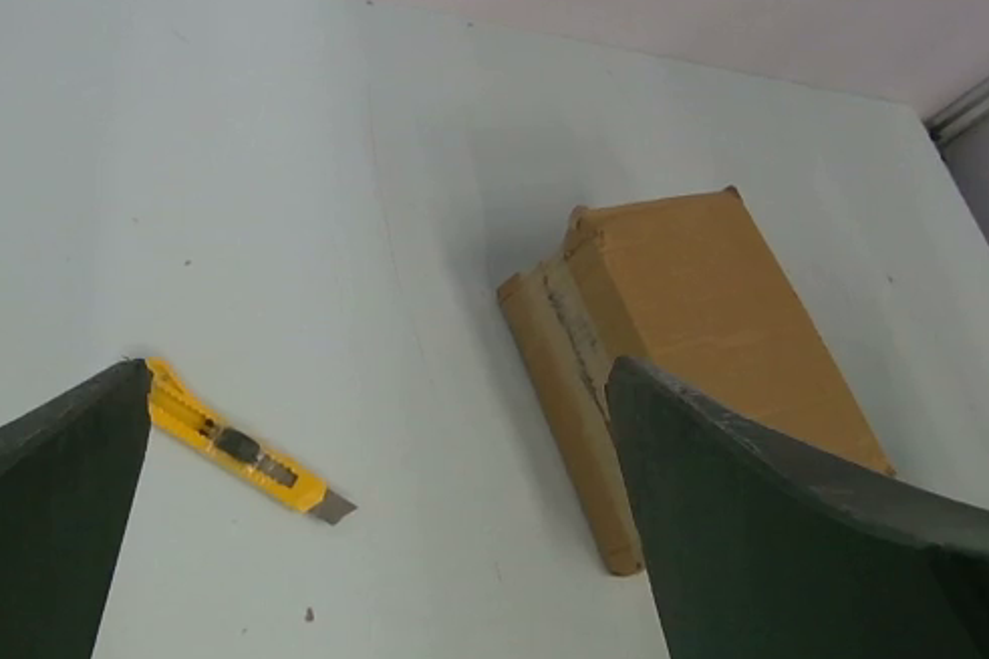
Prompt: In the camera image, with column numbers increasing rightward, does the yellow utility knife located at (x=180, y=412) have a smaller or larger column number than the gripper?
Response: smaller

Prompt: In the camera image, does the yellow utility knife located at (x=180, y=412) fail to be on the gripper's left?
Response: no

